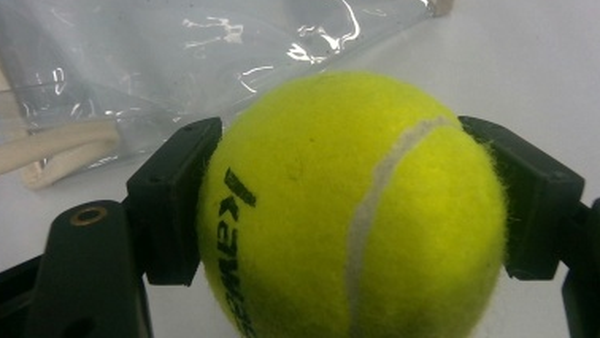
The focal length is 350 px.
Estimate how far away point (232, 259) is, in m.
0.066
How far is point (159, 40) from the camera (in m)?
0.197
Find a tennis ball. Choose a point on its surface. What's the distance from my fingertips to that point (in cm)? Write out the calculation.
Where the fingertips would meet: at (340, 167), depth ≈ 11.2 cm
Tennis ball: at (353, 215), depth ≈ 5.7 cm
Ahead = object depth − fingertip depth = 5.7 − 11.2 = -5.5 cm
Right of the fingertips ≈ -0.2 cm
Down from the fingertips ≈ 0.5 cm
Total distance = √(ahead² + right² + down²) = √((-5.5)² + (-0.2)² + 0.5²) = 5.5 cm
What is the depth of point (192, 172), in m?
0.079
